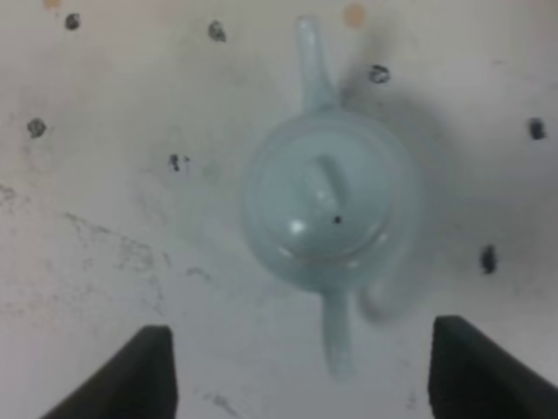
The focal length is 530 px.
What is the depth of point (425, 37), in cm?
25.9
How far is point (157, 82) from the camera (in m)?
0.28
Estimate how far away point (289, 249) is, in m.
0.20
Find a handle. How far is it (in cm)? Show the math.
Pixel: (336, 305)
Edge pixels: (323, 337), (349, 335)
Size in pixels = sqrt((349 - 323)**2 + (337 - 335)**2) = 26 px
True size ~ 1.2 cm
Distance = focal length * true size / size in pixels = 530 * 1.2 / 26 = 24.5 cm
